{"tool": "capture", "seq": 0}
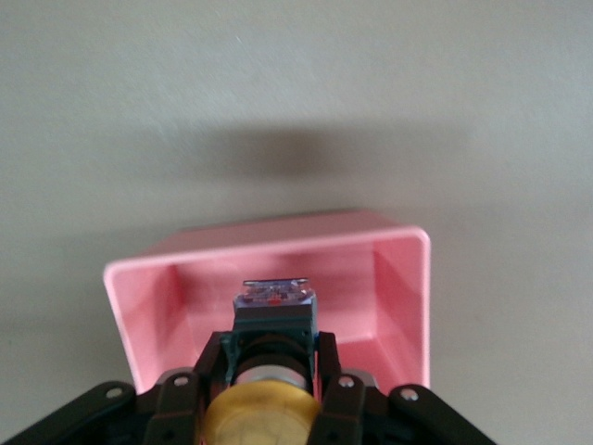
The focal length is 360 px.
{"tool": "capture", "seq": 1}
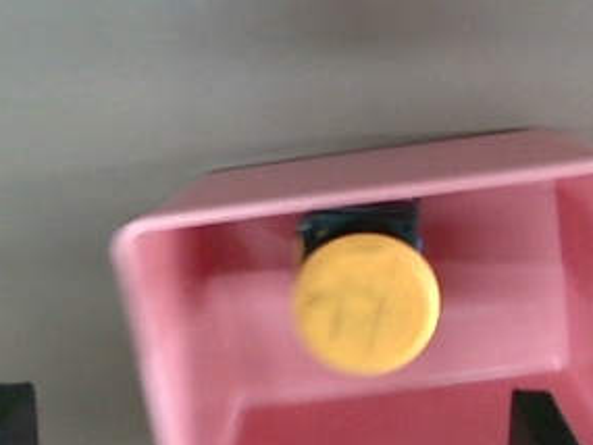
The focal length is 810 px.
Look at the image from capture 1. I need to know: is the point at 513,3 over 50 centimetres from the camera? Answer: no
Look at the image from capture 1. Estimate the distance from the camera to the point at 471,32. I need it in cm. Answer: 27.8 centimetres.
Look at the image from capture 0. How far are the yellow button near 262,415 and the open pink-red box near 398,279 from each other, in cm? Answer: My estimate is 13.2 centimetres.
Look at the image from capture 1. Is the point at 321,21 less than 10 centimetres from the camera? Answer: no
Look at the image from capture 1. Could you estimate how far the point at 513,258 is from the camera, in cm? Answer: Roughly 30.2 centimetres from the viewpoint.
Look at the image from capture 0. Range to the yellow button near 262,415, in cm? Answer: Roughly 9.8 centimetres from the viewpoint.
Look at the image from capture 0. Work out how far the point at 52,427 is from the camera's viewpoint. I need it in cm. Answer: It's roughly 9.5 centimetres from the lens.
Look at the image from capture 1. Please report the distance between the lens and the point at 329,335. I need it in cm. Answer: 22.4 centimetres or so.
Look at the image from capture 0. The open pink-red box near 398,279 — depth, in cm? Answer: Approximately 20.9 centimetres.
